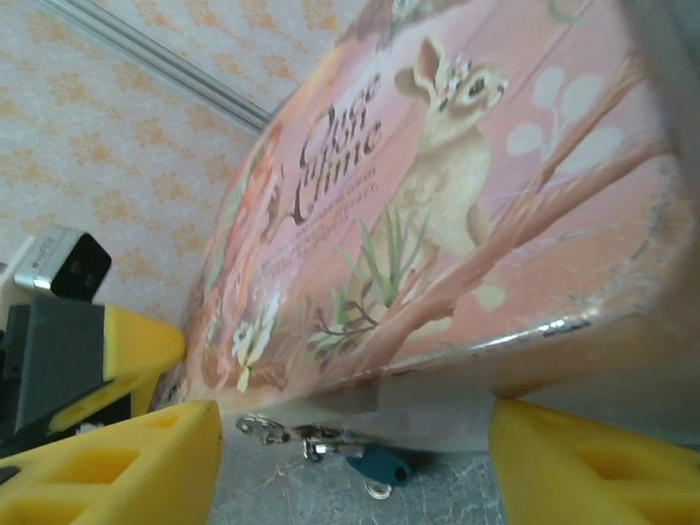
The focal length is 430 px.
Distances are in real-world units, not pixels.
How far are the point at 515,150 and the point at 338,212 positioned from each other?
6.2 centimetres

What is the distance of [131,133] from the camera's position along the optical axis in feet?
2.282

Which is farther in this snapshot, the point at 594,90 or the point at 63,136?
the point at 63,136

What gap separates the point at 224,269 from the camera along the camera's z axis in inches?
8.29

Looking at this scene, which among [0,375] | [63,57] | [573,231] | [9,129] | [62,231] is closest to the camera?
[573,231]

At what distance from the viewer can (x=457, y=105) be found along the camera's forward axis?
0.096 m

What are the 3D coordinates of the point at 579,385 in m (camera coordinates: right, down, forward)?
(0.039, 0.022, 0.075)

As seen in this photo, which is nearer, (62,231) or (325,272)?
(325,272)

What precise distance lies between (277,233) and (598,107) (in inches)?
4.83

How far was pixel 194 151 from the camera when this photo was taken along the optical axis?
2.451 feet

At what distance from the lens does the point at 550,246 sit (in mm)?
62

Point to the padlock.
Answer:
(377, 464)

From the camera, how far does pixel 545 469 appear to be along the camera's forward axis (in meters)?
0.069

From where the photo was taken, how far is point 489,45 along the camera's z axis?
0.313ft

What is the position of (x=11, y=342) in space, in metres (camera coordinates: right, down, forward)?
(-0.152, 0.037, 0.188)

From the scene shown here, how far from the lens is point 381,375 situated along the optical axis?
8.3 cm
